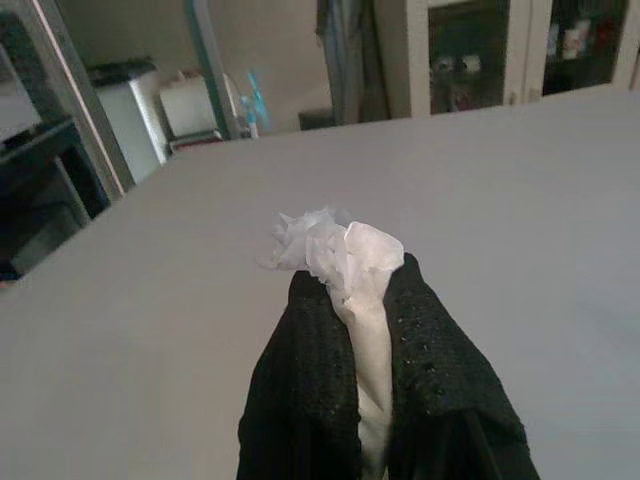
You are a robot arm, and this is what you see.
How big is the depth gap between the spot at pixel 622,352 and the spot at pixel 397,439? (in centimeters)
12.1 centimetres
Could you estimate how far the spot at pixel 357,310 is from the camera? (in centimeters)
7.0 centimetres
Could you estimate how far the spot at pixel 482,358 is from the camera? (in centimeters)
6.3 centimetres
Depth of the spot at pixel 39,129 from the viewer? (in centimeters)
103.6 centimetres
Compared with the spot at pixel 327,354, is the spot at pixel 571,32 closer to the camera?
no
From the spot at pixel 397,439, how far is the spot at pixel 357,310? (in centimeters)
2.1 centimetres
